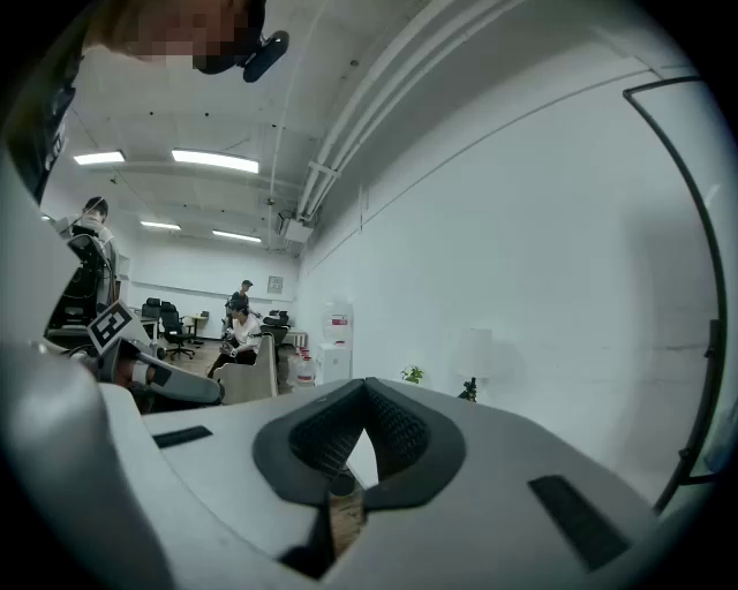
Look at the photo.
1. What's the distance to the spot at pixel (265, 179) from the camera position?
About 8.6ft
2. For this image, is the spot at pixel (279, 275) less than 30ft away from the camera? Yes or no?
Yes
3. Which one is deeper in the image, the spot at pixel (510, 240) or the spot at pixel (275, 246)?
The spot at pixel (275, 246)
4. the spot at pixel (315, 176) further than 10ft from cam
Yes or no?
No
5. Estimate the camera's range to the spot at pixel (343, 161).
About 5.3ft
